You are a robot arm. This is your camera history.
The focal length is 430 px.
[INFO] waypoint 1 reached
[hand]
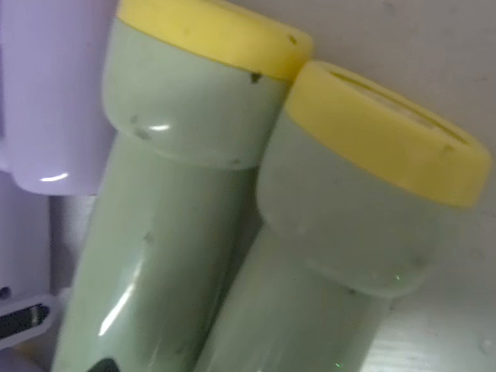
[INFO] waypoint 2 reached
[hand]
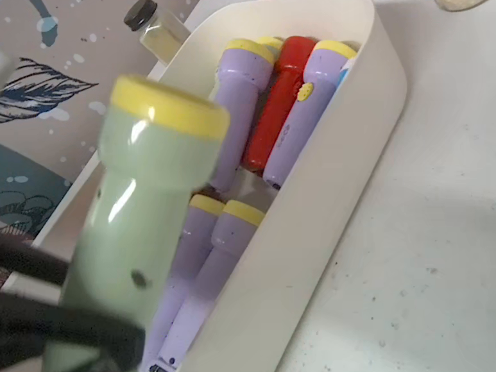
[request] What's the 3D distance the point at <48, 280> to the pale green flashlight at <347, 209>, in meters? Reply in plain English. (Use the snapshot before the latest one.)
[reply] Around 0.120 m.
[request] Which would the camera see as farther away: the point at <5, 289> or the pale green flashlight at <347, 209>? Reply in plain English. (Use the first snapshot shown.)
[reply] The farther one is the point at <5, 289>.
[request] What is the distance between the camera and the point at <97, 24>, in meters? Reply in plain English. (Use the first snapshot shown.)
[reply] Roughly 0.118 m from the viewpoint.
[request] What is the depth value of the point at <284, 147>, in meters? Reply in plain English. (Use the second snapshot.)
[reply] 0.330 m, roughly.
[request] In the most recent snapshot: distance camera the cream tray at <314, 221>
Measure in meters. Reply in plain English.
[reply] Somewhere near 0.267 m.
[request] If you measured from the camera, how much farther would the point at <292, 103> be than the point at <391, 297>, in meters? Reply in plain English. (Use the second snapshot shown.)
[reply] About 0.106 m further away.
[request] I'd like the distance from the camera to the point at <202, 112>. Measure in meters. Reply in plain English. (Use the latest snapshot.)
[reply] Roughly 0.165 m.
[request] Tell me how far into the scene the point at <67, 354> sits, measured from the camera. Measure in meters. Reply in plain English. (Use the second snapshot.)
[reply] The point at <67, 354> sits about 0.177 m away.
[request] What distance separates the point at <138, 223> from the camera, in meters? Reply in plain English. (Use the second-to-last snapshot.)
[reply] I'd estimate 0.108 m.
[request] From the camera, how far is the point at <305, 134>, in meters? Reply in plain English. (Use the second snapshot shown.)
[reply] Around 0.322 m.
